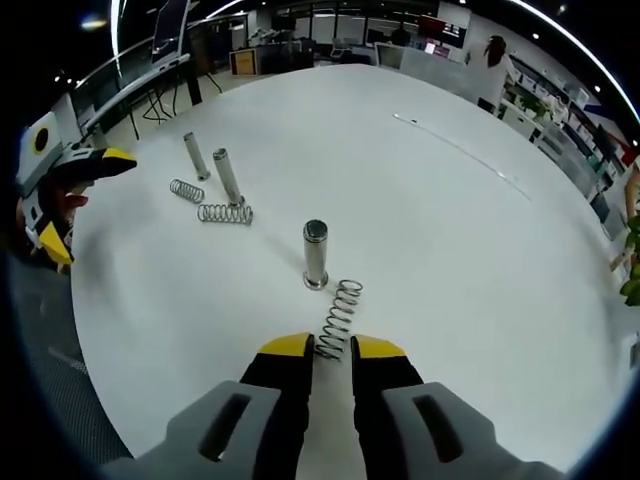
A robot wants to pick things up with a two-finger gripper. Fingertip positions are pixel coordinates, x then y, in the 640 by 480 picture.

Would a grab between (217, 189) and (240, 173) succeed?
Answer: Yes

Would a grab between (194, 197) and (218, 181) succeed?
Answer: No

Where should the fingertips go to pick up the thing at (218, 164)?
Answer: [[211, 189], [247, 174]]

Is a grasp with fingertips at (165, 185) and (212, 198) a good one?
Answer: Yes

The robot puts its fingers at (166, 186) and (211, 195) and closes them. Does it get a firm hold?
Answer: Yes

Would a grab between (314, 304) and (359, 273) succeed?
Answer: No

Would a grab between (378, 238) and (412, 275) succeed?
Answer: No

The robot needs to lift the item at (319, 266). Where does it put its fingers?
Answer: [[287, 260], [344, 260]]

